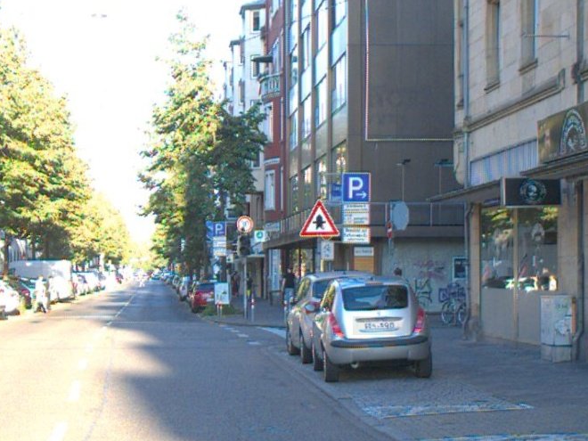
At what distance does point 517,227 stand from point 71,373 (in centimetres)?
982

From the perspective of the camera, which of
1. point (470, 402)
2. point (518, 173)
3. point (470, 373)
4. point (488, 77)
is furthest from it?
point (488, 77)

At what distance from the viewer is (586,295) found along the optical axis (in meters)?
23.9

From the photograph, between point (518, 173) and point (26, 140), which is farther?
point (26, 140)

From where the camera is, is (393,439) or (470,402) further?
(470,402)

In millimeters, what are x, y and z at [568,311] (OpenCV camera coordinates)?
(4502, 1429, 24087)

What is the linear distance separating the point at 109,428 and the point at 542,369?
9291mm

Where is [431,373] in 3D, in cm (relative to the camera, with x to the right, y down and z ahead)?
(210, 224, 2225)

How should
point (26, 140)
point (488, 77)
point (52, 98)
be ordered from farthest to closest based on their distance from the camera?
point (52, 98)
point (26, 140)
point (488, 77)

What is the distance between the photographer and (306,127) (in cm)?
6865

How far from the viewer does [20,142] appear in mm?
66333

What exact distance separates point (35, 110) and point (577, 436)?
51.5 meters

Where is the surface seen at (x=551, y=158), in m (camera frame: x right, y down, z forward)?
(3.88, -0.89, 22.21)

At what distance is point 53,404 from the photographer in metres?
17.6

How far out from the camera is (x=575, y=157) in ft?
69.6

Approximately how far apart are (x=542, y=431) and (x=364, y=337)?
24.1ft

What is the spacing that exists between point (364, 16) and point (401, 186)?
6.01 m

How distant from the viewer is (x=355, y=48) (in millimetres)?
52527

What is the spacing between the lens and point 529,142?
2709cm

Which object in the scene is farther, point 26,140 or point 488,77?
point 26,140

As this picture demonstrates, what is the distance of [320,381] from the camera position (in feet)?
73.0

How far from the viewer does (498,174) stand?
2948 cm

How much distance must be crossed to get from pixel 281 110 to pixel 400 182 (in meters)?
28.1
